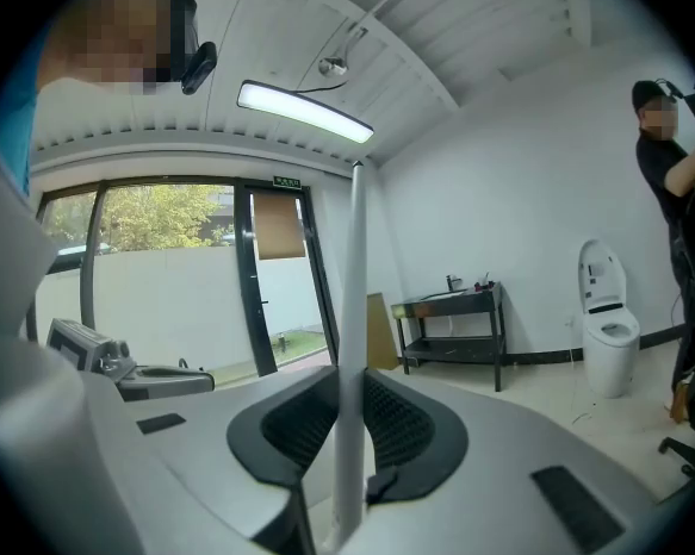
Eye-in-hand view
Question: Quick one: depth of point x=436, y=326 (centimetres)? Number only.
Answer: 200.0

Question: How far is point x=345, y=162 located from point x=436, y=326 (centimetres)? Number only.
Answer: 260.7

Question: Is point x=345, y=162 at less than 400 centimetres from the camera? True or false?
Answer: true

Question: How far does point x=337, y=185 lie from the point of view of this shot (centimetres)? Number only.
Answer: 240.5

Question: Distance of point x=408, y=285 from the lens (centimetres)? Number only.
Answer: 228.6

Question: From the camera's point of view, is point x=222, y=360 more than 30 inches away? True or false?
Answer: true

